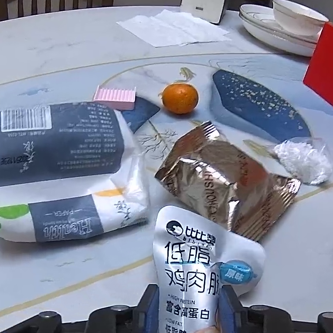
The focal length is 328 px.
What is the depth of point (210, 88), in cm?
38.5
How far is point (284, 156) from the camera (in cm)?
29.9
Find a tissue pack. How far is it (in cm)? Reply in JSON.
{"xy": [53, 167], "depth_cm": 19.4}
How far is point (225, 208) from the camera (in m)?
0.211
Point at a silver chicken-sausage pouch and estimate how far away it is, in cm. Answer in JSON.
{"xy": [197, 272], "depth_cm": 15.2}
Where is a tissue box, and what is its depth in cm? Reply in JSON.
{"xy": [203, 0], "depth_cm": 55.5}
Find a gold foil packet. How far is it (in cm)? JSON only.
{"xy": [228, 181], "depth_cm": 21.6}
